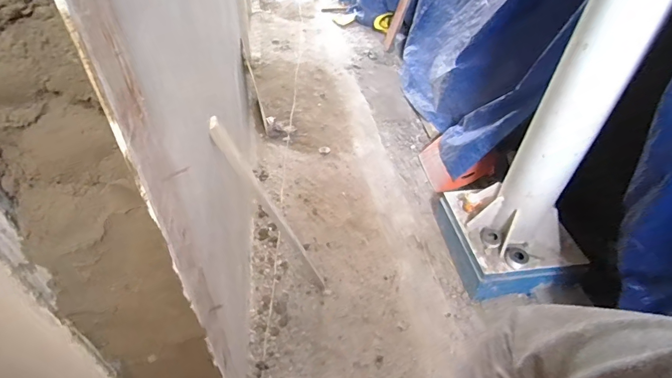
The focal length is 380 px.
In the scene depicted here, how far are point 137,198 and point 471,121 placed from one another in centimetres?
219.4

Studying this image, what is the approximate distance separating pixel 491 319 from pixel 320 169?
132.3cm

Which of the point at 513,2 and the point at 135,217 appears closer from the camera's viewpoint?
the point at 135,217

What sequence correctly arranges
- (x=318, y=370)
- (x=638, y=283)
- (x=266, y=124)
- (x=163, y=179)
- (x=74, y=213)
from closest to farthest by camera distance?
(x=74, y=213) < (x=163, y=179) < (x=638, y=283) < (x=318, y=370) < (x=266, y=124)

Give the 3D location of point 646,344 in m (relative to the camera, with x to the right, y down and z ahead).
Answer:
(0.199, 0.100, 0.243)

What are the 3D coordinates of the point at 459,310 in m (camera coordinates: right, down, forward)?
(0.581, 0.574, 1.784)

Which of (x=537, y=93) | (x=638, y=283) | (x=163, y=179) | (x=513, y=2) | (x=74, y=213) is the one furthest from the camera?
(x=513, y=2)

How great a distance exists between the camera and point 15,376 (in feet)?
4.005

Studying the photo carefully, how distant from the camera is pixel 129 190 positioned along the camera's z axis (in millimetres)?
437

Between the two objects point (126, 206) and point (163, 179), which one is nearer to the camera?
point (126, 206)

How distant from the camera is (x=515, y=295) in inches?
71.88

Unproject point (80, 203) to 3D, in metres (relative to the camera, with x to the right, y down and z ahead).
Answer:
(-0.301, 0.017, 0.446)

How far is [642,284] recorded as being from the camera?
121.1cm

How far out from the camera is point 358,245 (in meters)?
2.040

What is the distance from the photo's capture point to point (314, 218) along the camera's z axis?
84.67 inches

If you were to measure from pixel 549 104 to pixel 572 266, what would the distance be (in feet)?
2.711

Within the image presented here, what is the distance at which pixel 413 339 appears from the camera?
5.404 feet

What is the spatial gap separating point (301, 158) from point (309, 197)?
35.4cm

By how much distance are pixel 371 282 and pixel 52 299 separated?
1.466 m

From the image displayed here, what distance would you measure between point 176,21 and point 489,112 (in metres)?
1.882

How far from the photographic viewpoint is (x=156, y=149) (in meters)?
0.506

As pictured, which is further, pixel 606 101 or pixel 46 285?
pixel 606 101

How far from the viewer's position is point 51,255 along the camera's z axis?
1.587 feet
